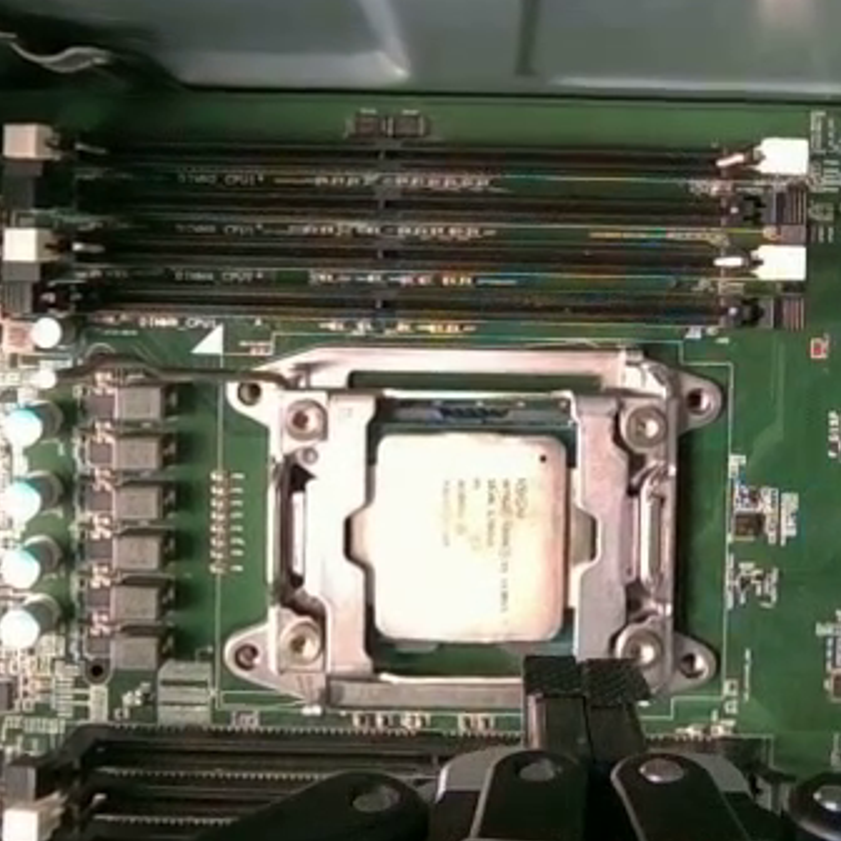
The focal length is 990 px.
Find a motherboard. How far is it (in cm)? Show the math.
Location: (224, 424)
Endpoints: (425, 98), (425, 777)
Size in the image = 777 - 98 = 679 px
True size: about 14.0 cm
Depth = focal length * true size / size in the image = 990 * 14.0 / 679 = 20.4 cm
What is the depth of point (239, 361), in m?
0.208
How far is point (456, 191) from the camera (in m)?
0.207
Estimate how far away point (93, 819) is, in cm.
20.1
